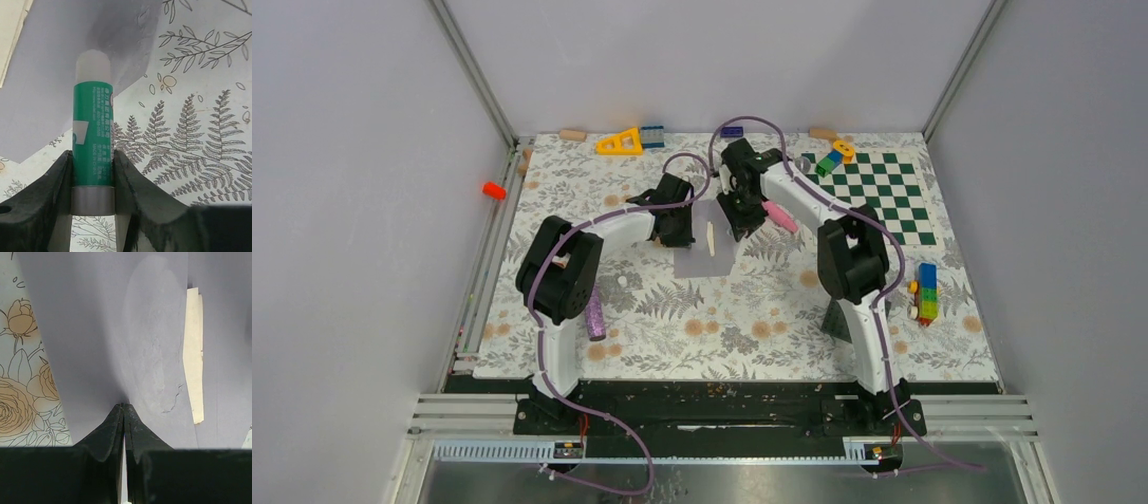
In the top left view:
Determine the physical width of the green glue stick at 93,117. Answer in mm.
18 mm
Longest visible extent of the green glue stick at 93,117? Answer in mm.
77 mm
